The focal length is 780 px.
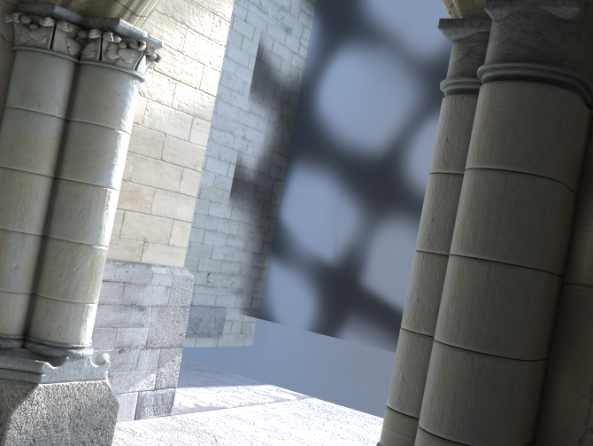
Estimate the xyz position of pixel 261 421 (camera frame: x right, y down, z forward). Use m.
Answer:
(-0.20, 1.13, 4.46)

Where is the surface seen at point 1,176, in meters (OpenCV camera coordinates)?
(-1.12, -0.18, 2.96)

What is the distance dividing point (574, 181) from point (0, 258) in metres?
2.05

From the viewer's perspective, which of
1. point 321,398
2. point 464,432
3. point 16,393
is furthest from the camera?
point 321,398

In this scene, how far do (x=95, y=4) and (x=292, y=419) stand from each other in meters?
2.69

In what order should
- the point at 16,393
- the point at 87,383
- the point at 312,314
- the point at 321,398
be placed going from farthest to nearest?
the point at 321,398
the point at 312,314
the point at 87,383
the point at 16,393

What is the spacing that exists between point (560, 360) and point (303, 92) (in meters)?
2.77

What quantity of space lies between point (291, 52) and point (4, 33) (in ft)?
6.55

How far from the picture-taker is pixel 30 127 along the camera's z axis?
296cm

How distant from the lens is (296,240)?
448 centimetres

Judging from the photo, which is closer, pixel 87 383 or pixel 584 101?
pixel 584 101

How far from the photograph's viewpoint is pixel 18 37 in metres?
2.98

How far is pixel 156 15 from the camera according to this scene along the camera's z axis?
3.72 m

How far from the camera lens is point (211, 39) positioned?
13.4ft

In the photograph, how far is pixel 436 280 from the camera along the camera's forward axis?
7.29 ft

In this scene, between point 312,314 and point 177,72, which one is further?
point 312,314

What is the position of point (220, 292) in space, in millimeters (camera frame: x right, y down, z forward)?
(-758, 691, 7820)

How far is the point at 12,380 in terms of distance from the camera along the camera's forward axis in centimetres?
286

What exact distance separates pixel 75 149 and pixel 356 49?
198 centimetres

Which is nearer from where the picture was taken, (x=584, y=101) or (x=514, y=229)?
(x=514, y=229)

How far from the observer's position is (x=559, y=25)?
2001mm

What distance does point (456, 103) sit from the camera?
2271 millimetres

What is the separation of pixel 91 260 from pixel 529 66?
1.82m
